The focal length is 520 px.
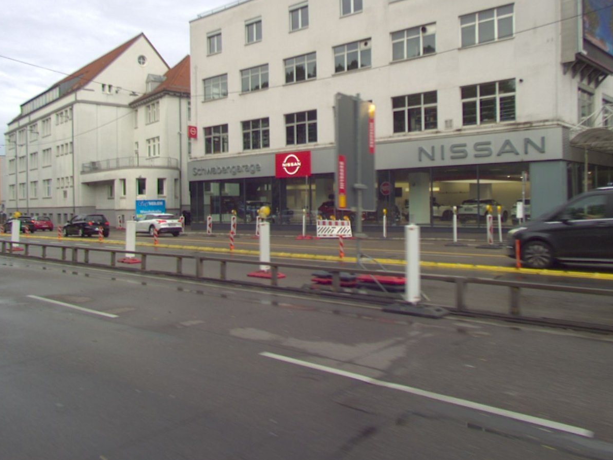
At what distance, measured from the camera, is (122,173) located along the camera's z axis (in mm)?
48583

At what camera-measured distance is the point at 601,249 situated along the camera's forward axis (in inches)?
466

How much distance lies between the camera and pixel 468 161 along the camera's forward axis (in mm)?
28132

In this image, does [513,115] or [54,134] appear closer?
[513,115]

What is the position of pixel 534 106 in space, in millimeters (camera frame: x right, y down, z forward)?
(11475, -6042, 26166)

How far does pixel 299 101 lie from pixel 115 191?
78.6 feet

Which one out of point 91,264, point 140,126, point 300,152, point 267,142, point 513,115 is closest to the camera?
point 91,264

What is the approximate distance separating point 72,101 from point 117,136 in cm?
661

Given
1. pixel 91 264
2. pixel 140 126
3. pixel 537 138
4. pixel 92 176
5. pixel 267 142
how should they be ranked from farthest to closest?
1. pixel 140 126
2. pixel 92 176
3. pixel 267 142
4. pixel 537 138
5. pixel 91 264

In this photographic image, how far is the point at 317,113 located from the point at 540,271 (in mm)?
24109

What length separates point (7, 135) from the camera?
76375mm

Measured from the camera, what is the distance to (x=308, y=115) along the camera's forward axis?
3849 cm

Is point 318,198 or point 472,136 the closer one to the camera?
point 472,136

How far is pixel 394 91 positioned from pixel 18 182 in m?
62.7

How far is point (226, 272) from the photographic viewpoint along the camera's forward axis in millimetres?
12999

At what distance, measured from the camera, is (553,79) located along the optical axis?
25565 millimetres

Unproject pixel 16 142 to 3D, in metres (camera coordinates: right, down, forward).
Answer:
(-42.34, -12.37, 72.88)

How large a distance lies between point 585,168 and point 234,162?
2308 centimetres

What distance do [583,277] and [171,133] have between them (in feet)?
152

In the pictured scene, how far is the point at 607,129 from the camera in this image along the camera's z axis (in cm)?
2968

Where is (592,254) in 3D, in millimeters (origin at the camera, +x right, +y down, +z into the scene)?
(6417, 523, 11930)

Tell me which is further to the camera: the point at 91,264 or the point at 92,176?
the point at 92,176

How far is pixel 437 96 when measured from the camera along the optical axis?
29.1 metres
